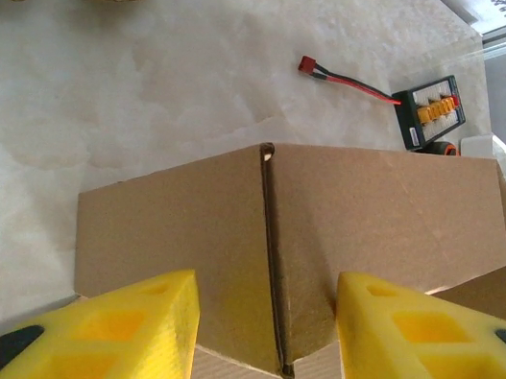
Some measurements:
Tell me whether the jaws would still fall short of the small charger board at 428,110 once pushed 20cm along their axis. Yes
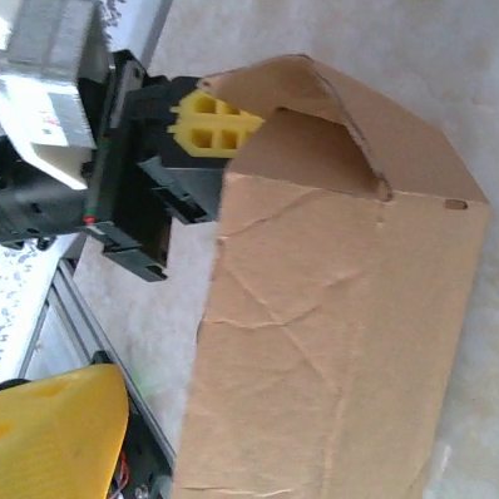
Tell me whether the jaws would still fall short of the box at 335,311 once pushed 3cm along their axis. Yes
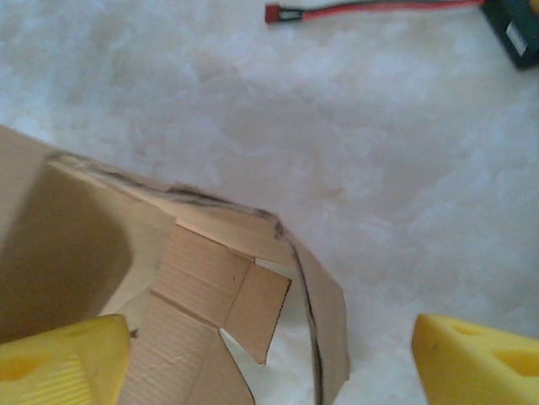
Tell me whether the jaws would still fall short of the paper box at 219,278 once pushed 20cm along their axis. No
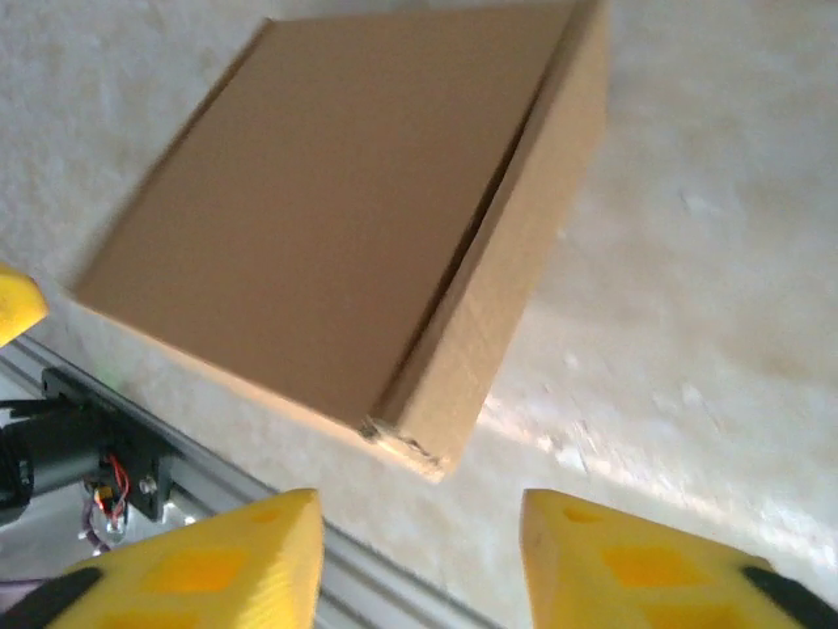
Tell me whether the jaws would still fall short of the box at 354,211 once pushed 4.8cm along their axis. Yes
